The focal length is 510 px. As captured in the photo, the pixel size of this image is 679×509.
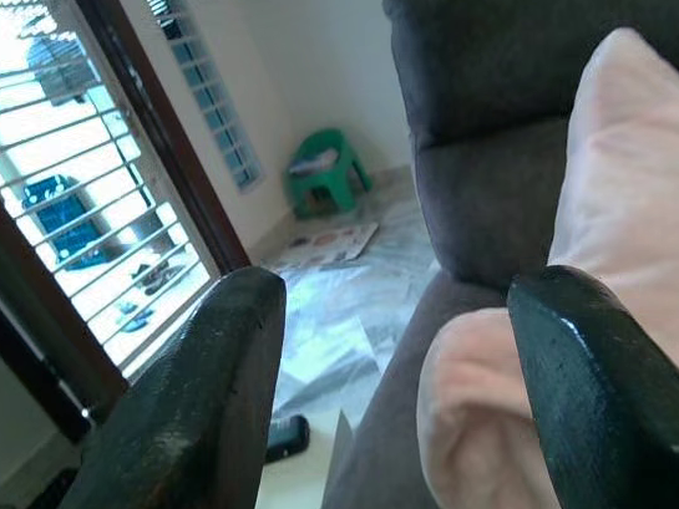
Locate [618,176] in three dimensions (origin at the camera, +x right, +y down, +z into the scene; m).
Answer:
(0.182, -0.051, 0.318)

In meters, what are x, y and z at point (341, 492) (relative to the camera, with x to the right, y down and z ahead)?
(0.002, 0.201, 0.423)

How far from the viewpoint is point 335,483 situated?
0.45 m

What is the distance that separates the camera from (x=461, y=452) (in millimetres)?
215

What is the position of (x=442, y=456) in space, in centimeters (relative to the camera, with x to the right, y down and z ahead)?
(4.6, 8.9, 21.8)

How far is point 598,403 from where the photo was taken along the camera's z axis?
6.3 cm

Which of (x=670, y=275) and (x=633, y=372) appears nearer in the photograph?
(x=633, y=372)

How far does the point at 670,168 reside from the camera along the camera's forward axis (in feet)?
1.01

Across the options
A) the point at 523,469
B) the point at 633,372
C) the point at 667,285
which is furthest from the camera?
the point at 667,285

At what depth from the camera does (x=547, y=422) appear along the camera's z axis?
0.272 feet

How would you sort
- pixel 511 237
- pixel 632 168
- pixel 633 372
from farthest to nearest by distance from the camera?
pixel 511 237 > pixel 632 168 > pixel 633 372

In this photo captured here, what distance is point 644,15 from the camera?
1.587 feet

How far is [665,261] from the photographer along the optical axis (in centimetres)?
25.7

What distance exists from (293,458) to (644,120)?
2.342 feet

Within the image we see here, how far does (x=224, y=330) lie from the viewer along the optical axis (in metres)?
0.07

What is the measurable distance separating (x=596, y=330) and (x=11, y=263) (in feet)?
3.28

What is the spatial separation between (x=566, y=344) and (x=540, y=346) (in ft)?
0.04

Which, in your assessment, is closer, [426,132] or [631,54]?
[631,54]

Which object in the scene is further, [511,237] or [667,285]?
[511,237]

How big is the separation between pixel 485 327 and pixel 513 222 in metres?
0.40

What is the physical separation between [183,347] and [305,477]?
794mm

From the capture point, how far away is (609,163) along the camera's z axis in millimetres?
330

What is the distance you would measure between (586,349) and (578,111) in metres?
0.38
